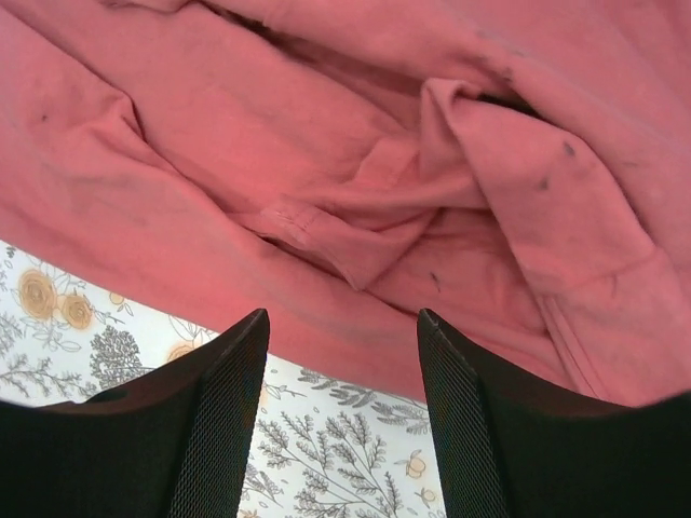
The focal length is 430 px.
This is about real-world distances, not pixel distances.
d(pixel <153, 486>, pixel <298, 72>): 19.7cm
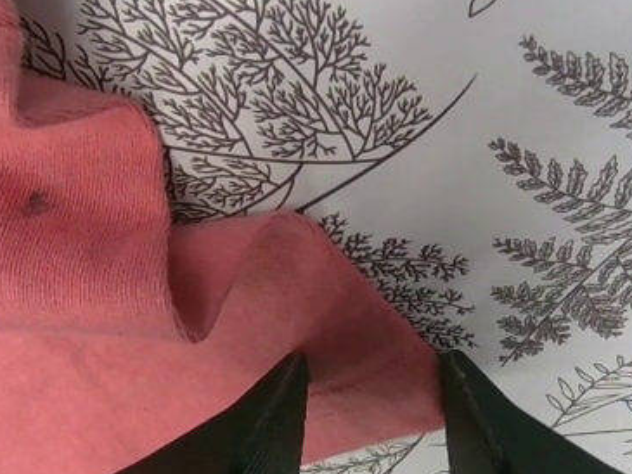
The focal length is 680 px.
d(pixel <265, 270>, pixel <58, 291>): 3.8cm
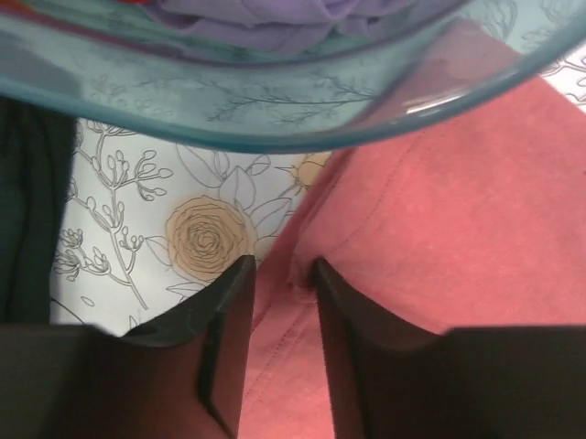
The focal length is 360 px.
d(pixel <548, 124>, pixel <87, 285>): 20.5cm
